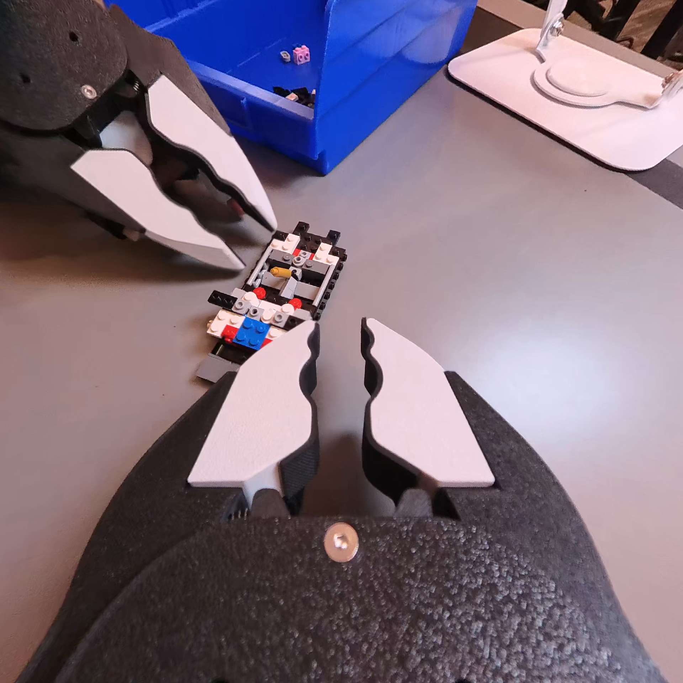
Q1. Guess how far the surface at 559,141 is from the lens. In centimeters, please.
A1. Roughly 25.9 centimeters from the viewpoint.

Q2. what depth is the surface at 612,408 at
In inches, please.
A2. I'd estimate 6.3 inches.

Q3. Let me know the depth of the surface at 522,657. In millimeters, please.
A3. I'd estimate 38 millimeters.

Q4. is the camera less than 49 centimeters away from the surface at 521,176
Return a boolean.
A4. true

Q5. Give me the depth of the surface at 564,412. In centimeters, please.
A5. About 15.8 centimeters.

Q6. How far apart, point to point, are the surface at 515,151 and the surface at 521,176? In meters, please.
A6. Straight line: 0.033 meters.

